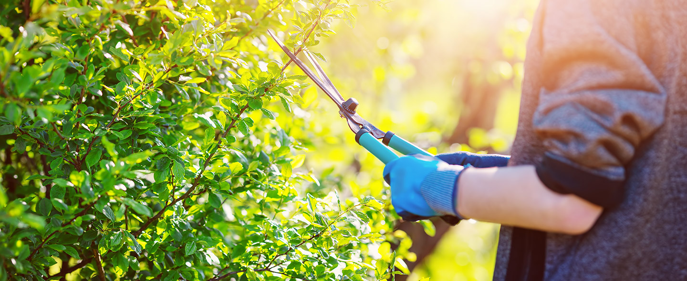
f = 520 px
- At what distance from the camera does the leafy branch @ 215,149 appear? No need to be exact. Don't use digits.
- Thirty-five inches
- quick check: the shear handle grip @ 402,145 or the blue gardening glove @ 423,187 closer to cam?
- The blue gardening glove
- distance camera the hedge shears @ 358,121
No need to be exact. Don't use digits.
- Thirty-six inches
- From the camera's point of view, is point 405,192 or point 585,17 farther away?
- Point 405,192
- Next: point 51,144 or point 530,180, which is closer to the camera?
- Point 530,180
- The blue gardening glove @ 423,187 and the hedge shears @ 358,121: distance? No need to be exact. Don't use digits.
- Eleven inches
